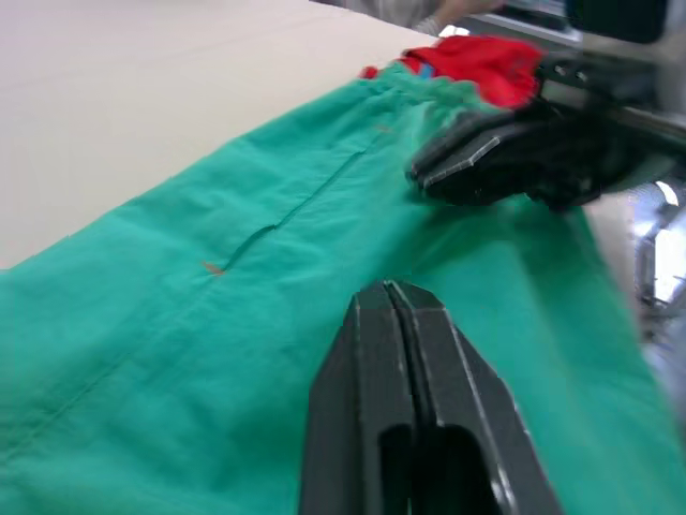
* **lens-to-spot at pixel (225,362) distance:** 116 mm
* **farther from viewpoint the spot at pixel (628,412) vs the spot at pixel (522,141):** the spot at pixel (522,141)
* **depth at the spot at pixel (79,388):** 106 mm
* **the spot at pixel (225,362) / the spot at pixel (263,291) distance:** 31 mm
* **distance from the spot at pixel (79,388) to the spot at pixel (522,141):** 165 mm
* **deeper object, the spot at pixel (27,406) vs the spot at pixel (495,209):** the spot at pixel (495,209)
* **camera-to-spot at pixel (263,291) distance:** 141 mm
